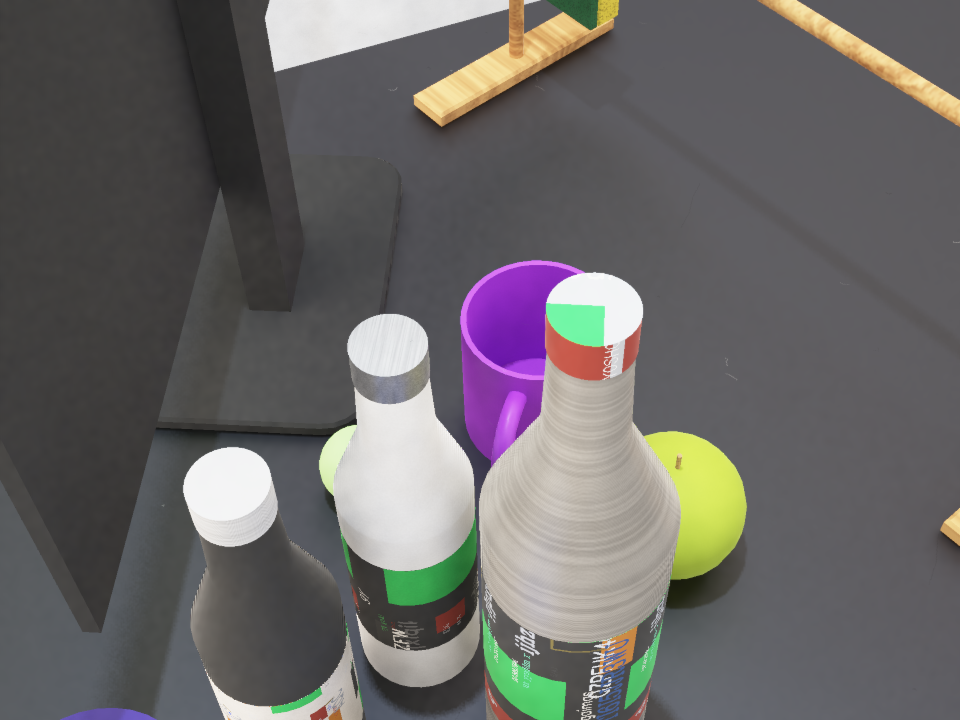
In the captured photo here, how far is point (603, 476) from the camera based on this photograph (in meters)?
0.459

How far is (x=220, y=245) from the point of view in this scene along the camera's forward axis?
2.741 ft

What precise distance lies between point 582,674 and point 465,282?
1.128ft

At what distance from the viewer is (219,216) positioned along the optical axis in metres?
0.851

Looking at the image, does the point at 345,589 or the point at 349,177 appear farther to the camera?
the point at 349,177

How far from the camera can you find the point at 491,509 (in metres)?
0.495

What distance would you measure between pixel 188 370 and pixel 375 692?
0.744ft

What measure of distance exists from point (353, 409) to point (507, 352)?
0.094 m

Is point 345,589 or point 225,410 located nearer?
point 345,589

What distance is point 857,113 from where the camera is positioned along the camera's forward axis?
91.5 centimetres

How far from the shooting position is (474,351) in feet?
2.242

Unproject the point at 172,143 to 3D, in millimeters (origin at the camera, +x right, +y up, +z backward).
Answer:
(-145, 102, -636)

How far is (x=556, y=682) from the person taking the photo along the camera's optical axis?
540mm

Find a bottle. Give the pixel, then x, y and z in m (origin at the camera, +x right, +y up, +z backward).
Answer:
(406, 513), at (-0.030, -0.062, -0.545)

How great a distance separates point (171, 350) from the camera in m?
0.649

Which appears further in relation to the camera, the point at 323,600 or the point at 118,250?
the point at 118,250

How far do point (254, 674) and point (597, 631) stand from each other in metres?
0.132

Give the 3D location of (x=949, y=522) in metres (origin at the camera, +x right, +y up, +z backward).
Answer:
(0.245, -0.085, -0.701)
